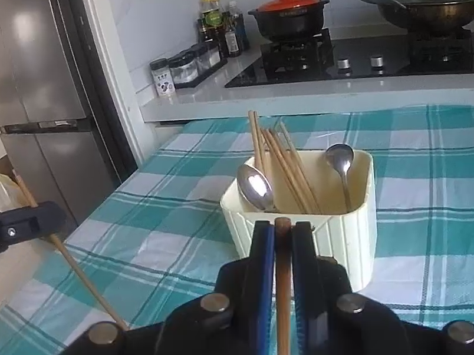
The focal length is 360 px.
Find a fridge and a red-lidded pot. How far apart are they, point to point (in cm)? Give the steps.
Fridge: at (25, 69), depth ~ 106.0 cm
Red-lidded pot: at (290, 18), depth ~ 100.3 cm
Gap across the image ~ 95.6 cm
Depth gap = 106.0 - 100.3 = 5.7 cm
Straight-line distance = sqrt(gap across the image**2 + depth gap**2) = sqrt(95.6**2 + 5.7**2) = 95.8 cm
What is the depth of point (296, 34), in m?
1.037
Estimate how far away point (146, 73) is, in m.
1.043
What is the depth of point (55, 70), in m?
0.997
